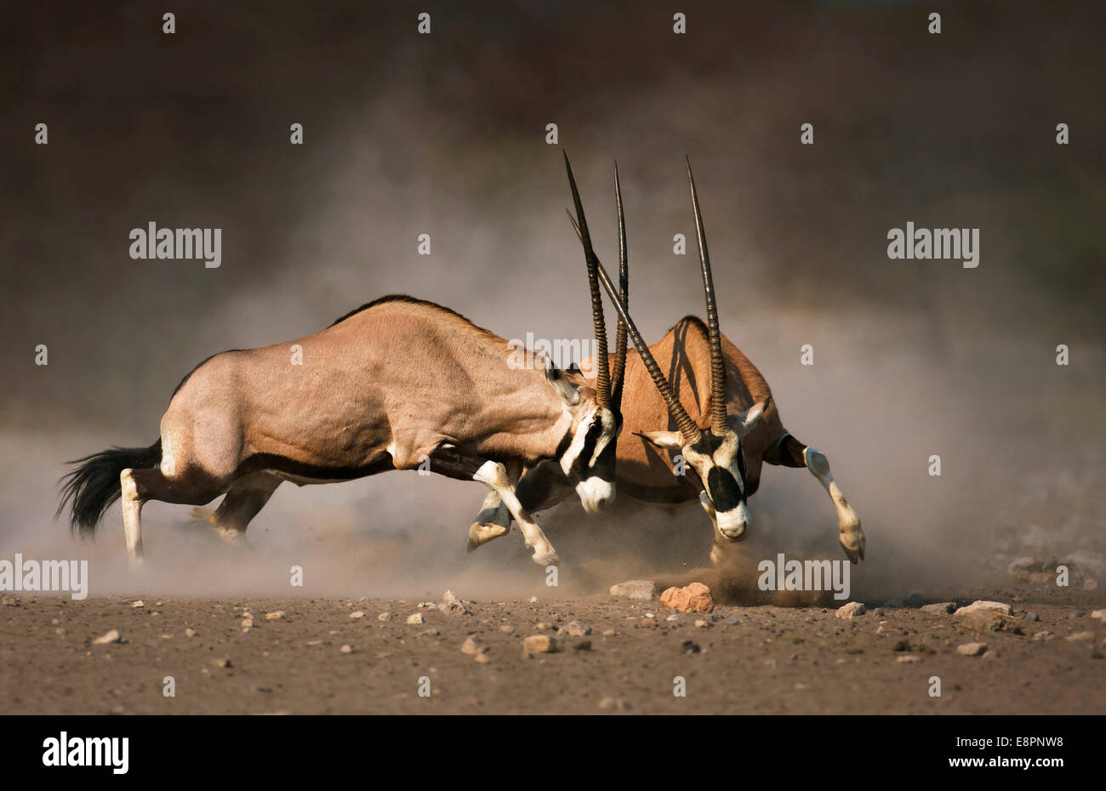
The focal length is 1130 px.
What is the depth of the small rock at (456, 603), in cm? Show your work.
Endpoints: (438, 604), (469, 604)
True size: about 18.4 cm
Size in the image = 469 - 438 = 31 px
Depth = focal length * true size / size in the image = 1130 * 18.4 / 31 = 670.7 cm
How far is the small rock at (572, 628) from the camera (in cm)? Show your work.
Endpoints: (558, 630), (591, 632)
True size: about 17.5 cm
Size in the image = sqrt((591 - 558)^2 + (632 - 630)^2) = 33 px
Depth = focal length * true size / size in the image = 1130 * 17.5 / 33 = 599.2 cm
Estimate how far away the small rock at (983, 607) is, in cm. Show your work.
Endpoints: (956, 610), (1013, 612)
True size: about 35.0 cm
Size in the image = sqrt((1013 - 956)^2 + (612 - 610)^2) = 57 px
Depth = focal length * true size / size in the image = 1130 * 35.0 / 57 = 693.9 cm
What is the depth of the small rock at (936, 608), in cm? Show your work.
Endpoints: (920, 609), (957, 607)
True size: about 24.1 cm
Size in the image = sqrt((957 - 920)^2 + (609 - 607)^2) = 37 px
Depth = focal length * true size / size in the image = 1130 * 24.1 / 37 = 736.0 cm
